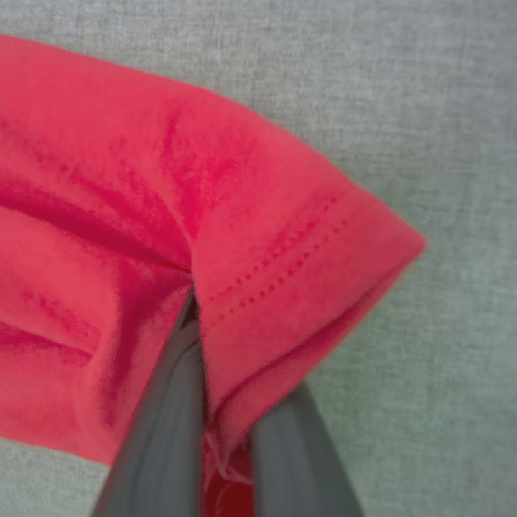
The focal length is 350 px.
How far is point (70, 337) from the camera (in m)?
0.115
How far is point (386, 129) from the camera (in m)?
0.095
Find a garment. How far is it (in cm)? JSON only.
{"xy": [15, 185], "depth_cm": 11.7}
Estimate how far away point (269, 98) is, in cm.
9.9
